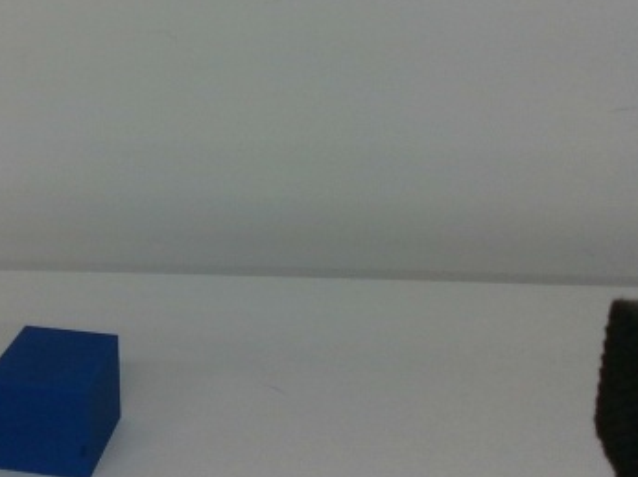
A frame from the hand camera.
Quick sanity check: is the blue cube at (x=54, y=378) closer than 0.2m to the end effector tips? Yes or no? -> No
